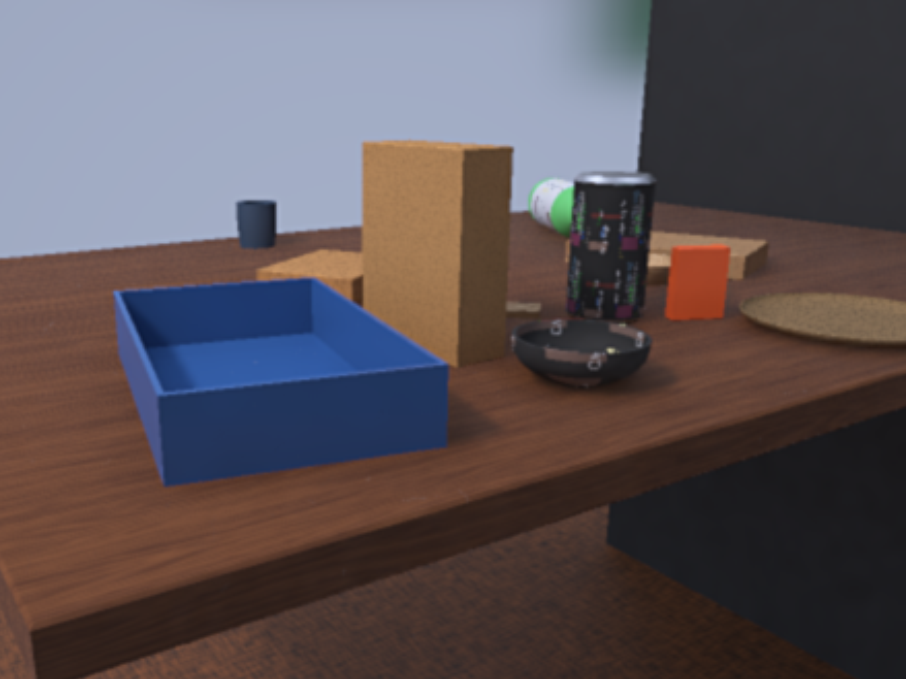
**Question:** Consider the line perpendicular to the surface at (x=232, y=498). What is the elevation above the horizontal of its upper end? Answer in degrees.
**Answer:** 90

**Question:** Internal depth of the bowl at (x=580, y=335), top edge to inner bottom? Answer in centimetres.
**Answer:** 2.4

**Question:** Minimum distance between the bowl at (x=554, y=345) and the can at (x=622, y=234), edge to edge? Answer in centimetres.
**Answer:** 11.1

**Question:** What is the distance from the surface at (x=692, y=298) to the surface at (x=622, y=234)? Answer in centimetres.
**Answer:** 9.3

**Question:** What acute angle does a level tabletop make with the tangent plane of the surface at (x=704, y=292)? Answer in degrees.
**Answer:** 90

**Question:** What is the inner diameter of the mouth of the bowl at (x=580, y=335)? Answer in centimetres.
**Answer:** 8.6

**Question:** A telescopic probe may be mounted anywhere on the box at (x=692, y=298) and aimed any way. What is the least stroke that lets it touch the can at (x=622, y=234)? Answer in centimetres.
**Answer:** 2.0

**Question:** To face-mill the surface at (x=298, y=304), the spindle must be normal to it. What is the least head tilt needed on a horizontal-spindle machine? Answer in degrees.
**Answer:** 0

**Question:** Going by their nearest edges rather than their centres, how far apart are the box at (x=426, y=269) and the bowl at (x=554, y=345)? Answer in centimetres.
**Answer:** 2.4

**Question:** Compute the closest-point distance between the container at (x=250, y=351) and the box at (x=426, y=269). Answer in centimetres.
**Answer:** 3.6

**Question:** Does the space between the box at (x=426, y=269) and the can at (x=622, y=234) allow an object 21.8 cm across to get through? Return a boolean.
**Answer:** False

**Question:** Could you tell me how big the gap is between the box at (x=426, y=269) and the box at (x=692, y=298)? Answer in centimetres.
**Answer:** 19.4

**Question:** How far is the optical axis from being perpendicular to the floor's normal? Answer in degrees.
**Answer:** 15

